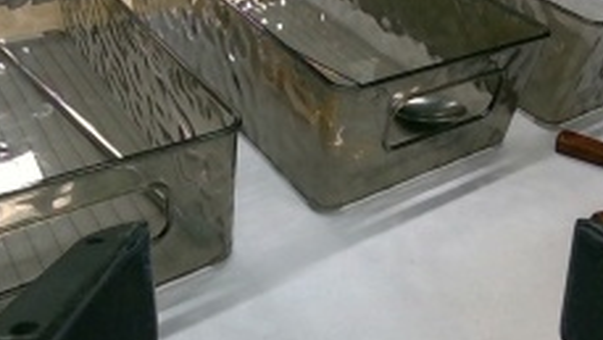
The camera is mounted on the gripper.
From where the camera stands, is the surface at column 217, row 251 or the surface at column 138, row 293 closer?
The surface at column 138, row 293.
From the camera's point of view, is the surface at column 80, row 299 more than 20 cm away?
No.
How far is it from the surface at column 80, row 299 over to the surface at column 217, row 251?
About 19.2 cm, straight-line.
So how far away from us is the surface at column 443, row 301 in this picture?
Roughly 26.3 cm.
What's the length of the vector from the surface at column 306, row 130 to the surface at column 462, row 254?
My estimate is 10.1 cm.
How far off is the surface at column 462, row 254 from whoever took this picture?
Maybe 28.9 cm.
